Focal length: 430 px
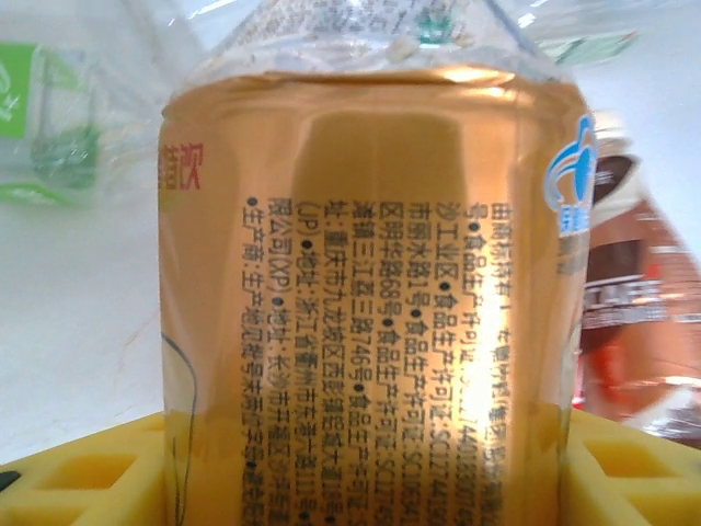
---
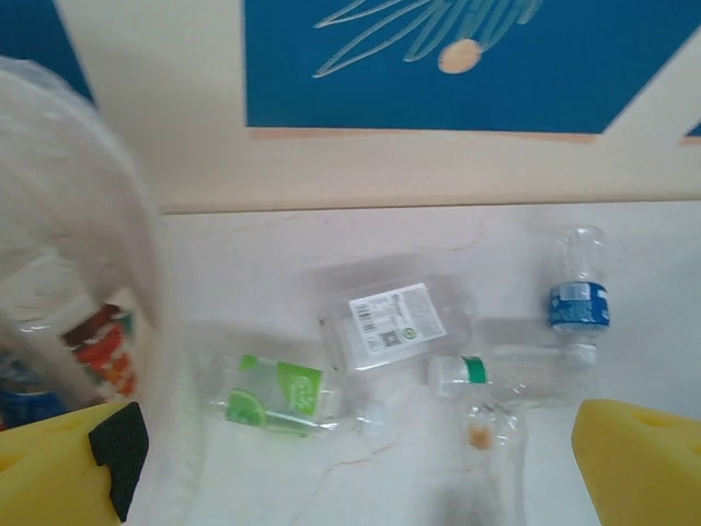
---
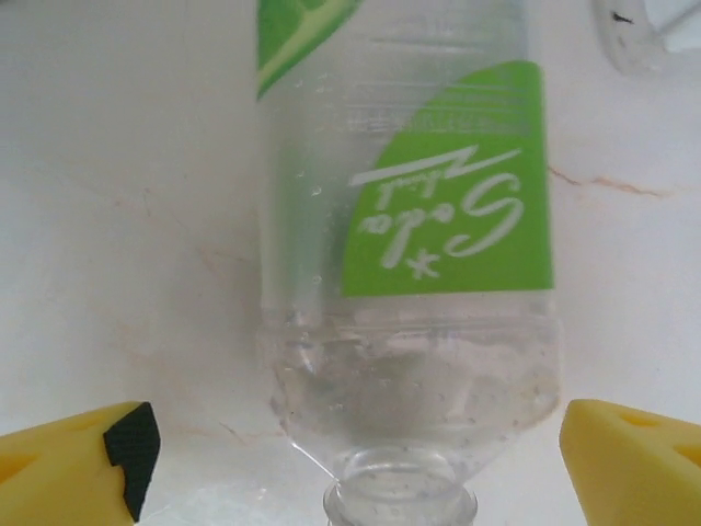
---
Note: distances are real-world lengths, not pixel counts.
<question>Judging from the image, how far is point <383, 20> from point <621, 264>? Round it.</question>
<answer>11 cm</answer>
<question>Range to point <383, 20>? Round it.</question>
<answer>8 cm</answer>
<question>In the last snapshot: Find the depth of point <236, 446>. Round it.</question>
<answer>12 cm</answer>
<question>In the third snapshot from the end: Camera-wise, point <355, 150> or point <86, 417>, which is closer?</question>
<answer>point <355, 150></answer>
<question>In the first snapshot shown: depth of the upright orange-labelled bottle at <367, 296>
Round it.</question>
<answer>6 cm</answer>
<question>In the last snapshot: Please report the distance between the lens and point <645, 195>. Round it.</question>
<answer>14 cm</answer>
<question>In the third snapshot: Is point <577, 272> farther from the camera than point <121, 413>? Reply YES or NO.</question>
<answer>YES</answer>
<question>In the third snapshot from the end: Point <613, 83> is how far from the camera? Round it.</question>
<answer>25 cm</answer>
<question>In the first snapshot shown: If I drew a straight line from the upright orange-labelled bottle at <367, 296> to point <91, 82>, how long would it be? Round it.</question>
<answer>23 cm</answer>
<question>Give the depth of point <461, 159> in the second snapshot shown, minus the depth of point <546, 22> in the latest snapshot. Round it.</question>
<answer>37 cm</answer>
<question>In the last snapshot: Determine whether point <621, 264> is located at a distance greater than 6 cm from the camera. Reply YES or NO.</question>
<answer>YES</answer>
